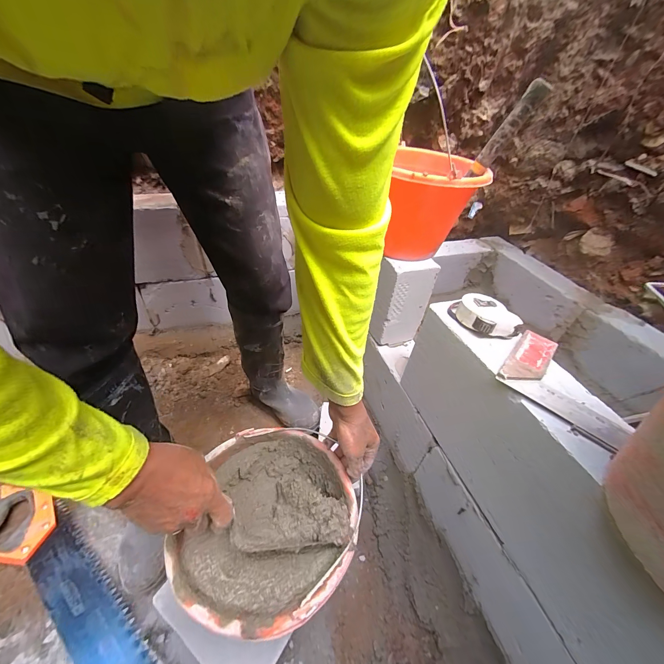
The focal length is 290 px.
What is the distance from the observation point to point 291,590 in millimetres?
357

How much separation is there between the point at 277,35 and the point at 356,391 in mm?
334

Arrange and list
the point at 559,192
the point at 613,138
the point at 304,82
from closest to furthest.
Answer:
the point at 304,82 < the point at 613,138 < the point at 559,192

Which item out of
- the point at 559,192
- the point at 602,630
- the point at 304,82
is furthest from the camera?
the point at 559,192

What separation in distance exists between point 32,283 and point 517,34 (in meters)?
1.187

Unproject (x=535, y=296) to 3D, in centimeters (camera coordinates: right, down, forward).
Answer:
(70.6, -12.4, 100.7)

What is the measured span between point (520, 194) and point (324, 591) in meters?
1.247

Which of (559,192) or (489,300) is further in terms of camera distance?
(559,192)

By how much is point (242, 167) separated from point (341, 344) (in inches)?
11.62

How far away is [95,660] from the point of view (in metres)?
0.420

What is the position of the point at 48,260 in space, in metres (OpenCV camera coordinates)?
(-0.317, -0.079, 0.324)

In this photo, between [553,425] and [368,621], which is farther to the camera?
[368,621]

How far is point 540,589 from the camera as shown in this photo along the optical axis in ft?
1.146

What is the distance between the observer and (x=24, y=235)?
311 millimetres

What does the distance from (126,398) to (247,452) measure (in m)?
0.208

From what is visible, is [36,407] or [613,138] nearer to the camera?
[36,407]

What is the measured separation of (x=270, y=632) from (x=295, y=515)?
0.117m

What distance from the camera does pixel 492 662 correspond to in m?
0.437

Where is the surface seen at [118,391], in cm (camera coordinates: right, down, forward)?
(-32.3, 9.0, 44.0)

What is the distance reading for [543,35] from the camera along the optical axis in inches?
30.14

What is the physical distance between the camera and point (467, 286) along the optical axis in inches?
46.71

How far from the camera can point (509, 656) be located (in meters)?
0.418

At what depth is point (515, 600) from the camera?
0.390 meters
